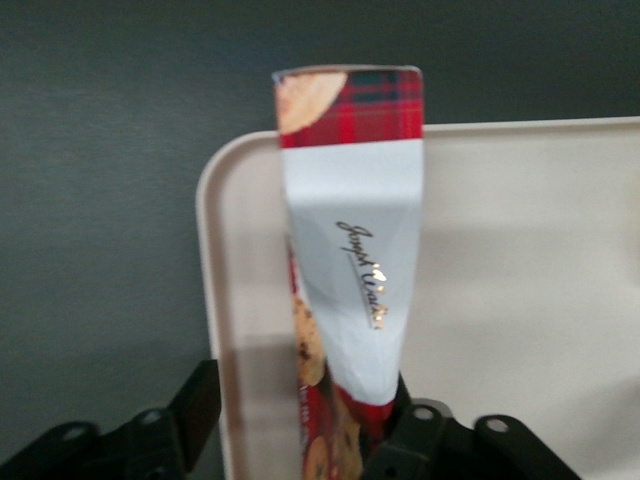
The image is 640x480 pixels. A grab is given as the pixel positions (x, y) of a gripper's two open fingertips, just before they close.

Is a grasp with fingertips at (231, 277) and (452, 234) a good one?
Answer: Yes

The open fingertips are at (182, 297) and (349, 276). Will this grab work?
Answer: No

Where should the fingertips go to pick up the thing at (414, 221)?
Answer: [[257, 265], [420, 256]]

